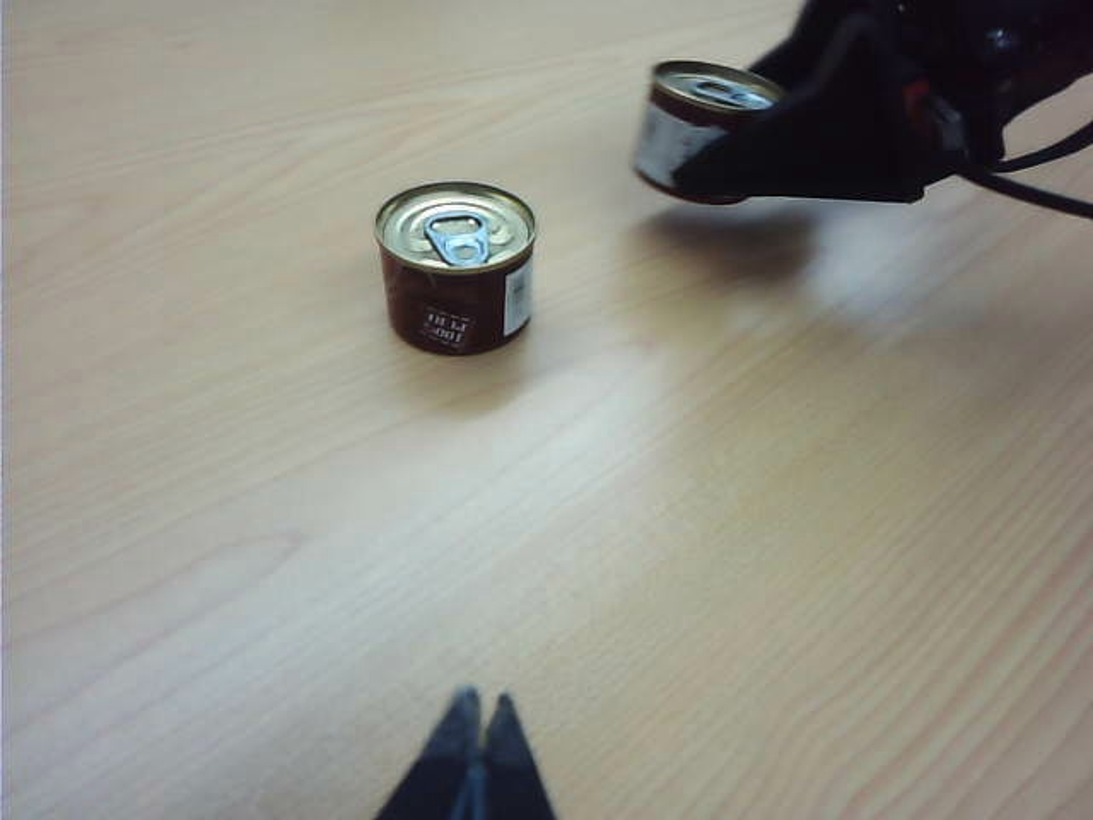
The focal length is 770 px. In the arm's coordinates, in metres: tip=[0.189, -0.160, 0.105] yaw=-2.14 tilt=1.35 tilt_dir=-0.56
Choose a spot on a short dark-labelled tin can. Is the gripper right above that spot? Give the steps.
Short dark-labelled tin can: at (453, 265)
Going straight down, the gripper lands: below the picture
Gap right in the picture: about -0.028 m
Gap up in the picture: about 0.171 m
Picture right, in the arm's axes = (cos(yaw), sin(yaw)) = (cos(-2.14), sin(-2.14)) = (-0.539, -0.842)
Picture up, in the arm's axes = (-sin(yaw), cos(yaw)) = (0.842, -0.539)
Move = gap right * picture right + gap up * picture up = -0.028 * (-0.539, -0.842) + 0.171 * (0.842, -0.539) = (0.159, -0.069) m
New position = tip + move = (0.189, -0.160) + (0.159, -0.069) = (0.348, -0.229) m
Length of the move = sqrt(0.159^2 + (-0.069)^2) = 0.173 m
Lined up (within 0.02 m)? 0.173 >= 0.02, so no
